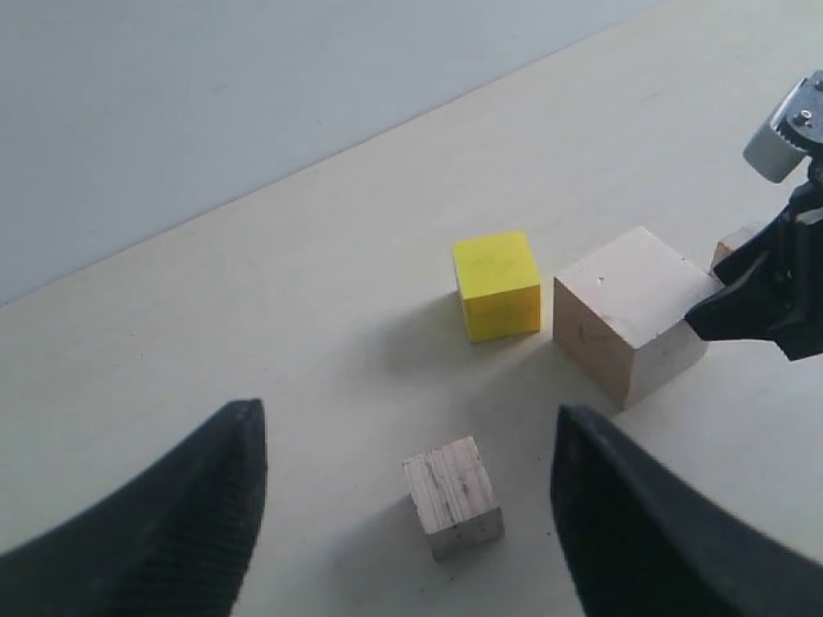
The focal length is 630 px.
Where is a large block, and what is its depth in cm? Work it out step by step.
Location: (624, 298)
Edges: (582, 258), (689, 365)
Apparent span = √((689 - 582)² + (365 - 258)²) = 151 px
Actual span ≈ 10.8 cm
Distance from the camera = focal length × actual span / apparent span = 630 × 10.8 / 151 = 45.1 cm
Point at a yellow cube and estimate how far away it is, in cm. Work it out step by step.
Location: (498, 277)
Edges: (490, 235), (508, 334)
Apparent span = √((508 - 490)² + (334 - 235)²) = 101 px
Actual span ≈ 8.1 cm
Distance from the camera = focal length × actual span / apparent span = 630 × 8.1 / 101 = 50.5 cm
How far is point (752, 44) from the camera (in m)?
0.713
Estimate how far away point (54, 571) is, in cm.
6.4
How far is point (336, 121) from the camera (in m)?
0.685
